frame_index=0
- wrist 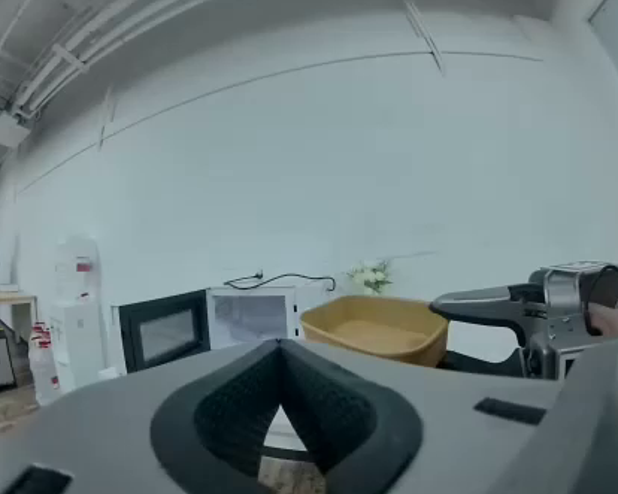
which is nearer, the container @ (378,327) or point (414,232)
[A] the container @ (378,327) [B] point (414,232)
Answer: A
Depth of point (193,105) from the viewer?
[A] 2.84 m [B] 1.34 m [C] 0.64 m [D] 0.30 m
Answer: B
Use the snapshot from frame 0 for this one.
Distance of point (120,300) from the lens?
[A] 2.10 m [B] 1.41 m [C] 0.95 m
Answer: B
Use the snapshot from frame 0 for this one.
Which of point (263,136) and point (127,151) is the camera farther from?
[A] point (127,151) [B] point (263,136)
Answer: A
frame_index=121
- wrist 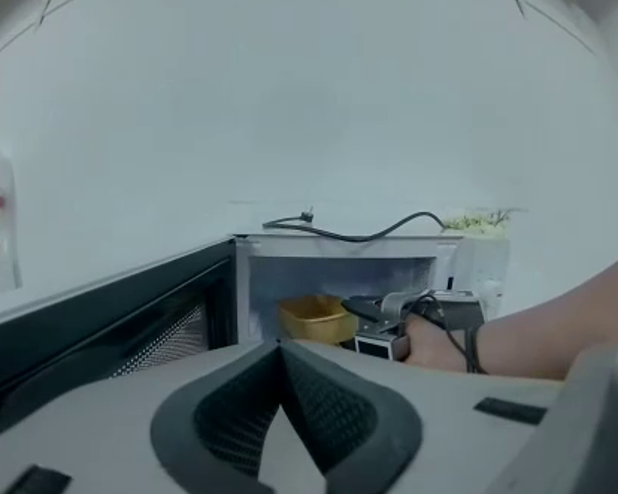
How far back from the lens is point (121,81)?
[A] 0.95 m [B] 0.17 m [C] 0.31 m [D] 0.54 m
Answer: D
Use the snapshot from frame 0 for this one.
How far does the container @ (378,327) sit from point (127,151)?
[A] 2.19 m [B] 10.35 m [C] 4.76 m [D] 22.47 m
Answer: A
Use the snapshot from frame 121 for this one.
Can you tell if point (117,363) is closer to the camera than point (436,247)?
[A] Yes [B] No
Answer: A
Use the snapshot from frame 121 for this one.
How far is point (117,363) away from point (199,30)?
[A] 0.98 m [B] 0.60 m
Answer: A
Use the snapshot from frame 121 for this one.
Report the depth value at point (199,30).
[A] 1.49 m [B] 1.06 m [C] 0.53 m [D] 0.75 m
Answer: C
